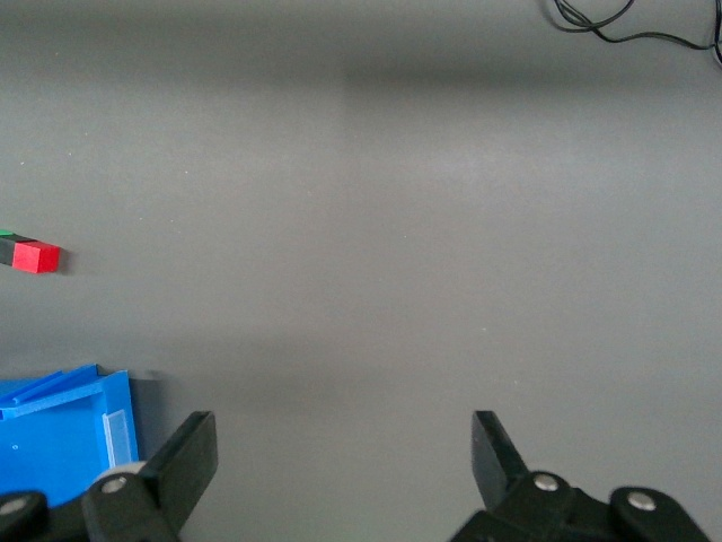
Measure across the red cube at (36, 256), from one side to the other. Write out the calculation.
Real size: about 4.1 cm
Edge pixels: (32, 272), (40, 242)
Size in the image = sqrt((40 - 32)^2 + (272 - 242)^2) = 31 px
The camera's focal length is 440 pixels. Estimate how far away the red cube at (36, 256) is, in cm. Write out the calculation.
Distance from the camera = focal length * real size / size in the image = 440 * 4.1 / 31 = 58.2 cm
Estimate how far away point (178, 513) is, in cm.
12.2
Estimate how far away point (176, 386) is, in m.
0.633
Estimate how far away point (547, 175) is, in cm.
56.4
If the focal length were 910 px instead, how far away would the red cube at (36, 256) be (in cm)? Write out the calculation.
Distance from the camera = focal length * real size / size in the image = 910 * 4.1 / 31 = 120.4 cm
